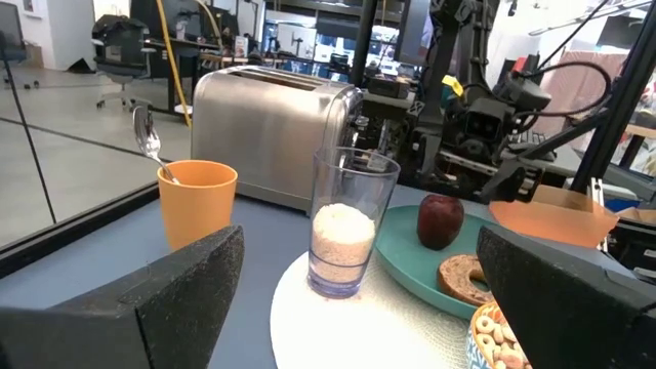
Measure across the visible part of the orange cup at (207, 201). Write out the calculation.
Real size ~ 7.4 cm
Endpoints: (161, 207), (233, 198)
Size in pixels = sqrt((233 - 161)**2 + (207 - 198)**2) = 73 px
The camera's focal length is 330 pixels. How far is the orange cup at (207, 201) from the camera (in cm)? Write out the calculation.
Depth = focal length * real size / size in pixels = 330 * 7.4 / 73 = 33.5 cm
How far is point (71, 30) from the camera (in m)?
4.817
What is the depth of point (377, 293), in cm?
38.8
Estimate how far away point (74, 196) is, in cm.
210.5
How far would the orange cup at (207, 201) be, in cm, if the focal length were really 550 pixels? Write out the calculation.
Depth = focal length * real size / size in pixels = 550 * 7.4 / 73 = 55.8 cm
